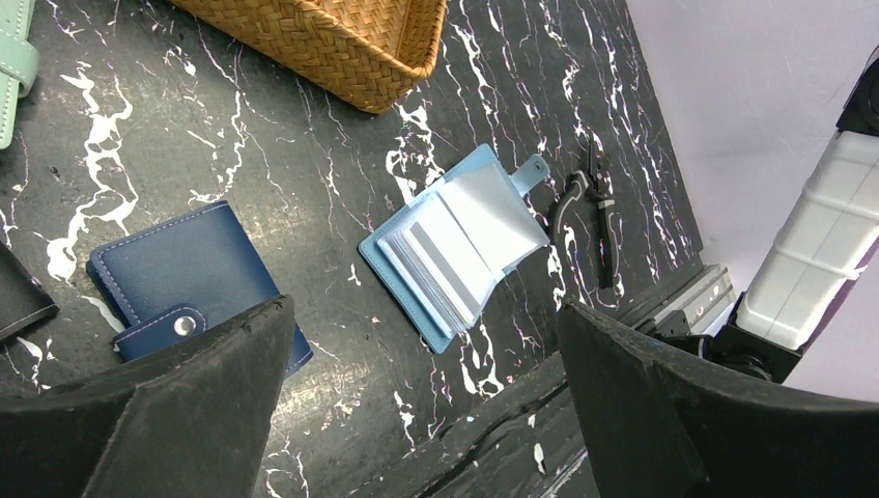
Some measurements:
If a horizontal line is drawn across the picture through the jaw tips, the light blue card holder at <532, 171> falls above it.
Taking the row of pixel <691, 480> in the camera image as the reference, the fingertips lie above it.
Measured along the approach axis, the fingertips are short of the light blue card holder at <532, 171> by 22 centimeters.
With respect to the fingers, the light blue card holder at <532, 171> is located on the right.
